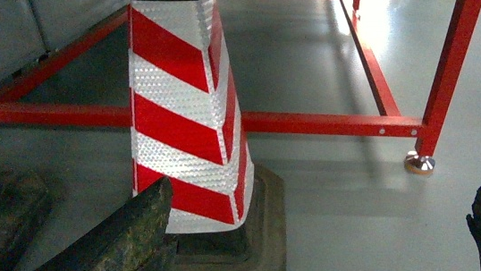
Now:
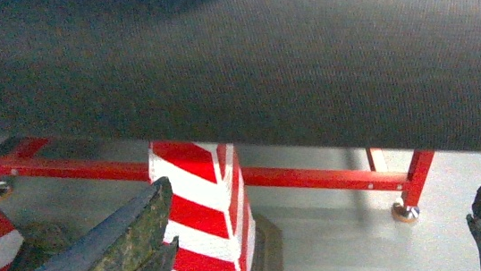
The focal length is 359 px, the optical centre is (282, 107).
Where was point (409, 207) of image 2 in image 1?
[423, 158]
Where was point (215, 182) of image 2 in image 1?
[208, 96]
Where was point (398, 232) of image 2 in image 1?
[411, 184]
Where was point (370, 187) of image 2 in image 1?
[382, 132]
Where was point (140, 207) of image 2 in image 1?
on the gripper
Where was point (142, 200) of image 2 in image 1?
on the gripper
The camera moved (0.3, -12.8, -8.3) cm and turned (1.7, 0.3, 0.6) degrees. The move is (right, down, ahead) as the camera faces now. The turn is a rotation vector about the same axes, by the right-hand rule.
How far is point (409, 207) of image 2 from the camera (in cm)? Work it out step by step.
In image 1: (423, 158)
Lens distortion: small
With the camera's turn undone = (423, 158) rotated by (-1.7, -0.3, -0.6) degrees = (422, 167)
Shift in y = 167 − 207 = -40 px
Pixels from centre = 167 − 107 = 60 px
Depth = (focal length × move down − pixels from centre × move ahead) / shift = (359 × (-12.8) − 60 × (-8.3)) / (-40) = (-4595.2 − (-498)) / (-40) = -4097.2 / (-40) = 102.4 cm
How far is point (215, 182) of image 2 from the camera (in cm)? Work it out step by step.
In image 1: (208, 96)
Lens distortion: small
With the camera's turn undone = (208, 96) rotated by (-1.7, -0.3, -0.6) degrees = (206, 107)
Shift in y = 107 − 182 = -75 px
Pixels from centre = 107 − 107 = 0 px
Depth = (focal length × move down − pixels from centre × move ahead) / shift = (359 × (-12.8) − 0 × (-8.3)) / (-75) = (-4595.2 − 0) / (-75) = -4595.2 / (-75) = 61.3 cm
